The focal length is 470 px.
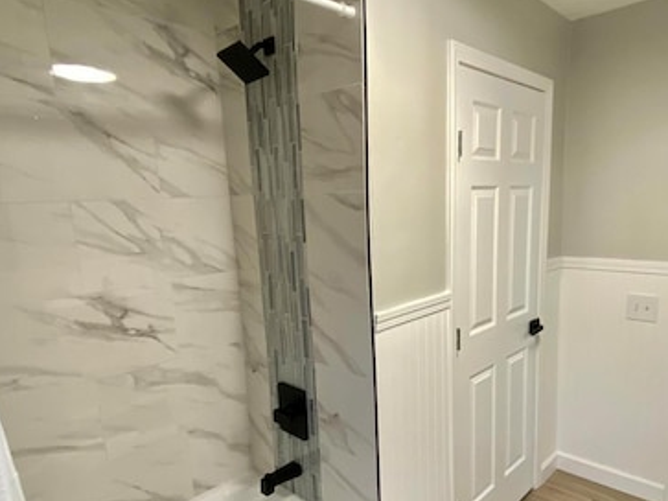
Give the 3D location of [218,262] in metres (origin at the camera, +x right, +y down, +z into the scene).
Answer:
(-0.43, 0.06, 1.87)

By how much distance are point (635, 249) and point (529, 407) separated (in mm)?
905

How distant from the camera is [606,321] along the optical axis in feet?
7.13

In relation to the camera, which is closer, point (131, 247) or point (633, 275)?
point (131, 247)

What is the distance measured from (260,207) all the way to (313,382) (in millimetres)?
662

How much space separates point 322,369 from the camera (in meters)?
1.57

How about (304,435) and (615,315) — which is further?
(615,315)

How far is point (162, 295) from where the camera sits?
174 cm

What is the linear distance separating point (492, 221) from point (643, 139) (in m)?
0.88

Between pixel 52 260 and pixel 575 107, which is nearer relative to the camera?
pixel 52 260

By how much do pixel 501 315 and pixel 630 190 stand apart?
0.88 meters

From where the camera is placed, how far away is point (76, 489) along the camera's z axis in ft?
5.06

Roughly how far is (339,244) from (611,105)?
62.6 inches

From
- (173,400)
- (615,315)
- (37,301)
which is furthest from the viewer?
(615,315)

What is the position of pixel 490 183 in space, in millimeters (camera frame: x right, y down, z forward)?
(623, -256, 1801)

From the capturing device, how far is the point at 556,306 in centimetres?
231

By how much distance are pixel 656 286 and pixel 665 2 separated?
48.0 inches

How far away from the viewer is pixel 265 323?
5.95 ft

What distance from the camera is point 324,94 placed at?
4.74ft

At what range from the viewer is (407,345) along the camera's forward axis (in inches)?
58.3

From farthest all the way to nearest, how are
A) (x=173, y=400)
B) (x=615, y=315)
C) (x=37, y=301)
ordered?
(x=615, y=315) → (x=173, y=400) → (x=37, y=301)

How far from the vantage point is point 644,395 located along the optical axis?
6.73 ft

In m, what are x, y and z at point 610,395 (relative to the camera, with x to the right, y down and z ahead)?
(1.40, 0.73, 2.18)
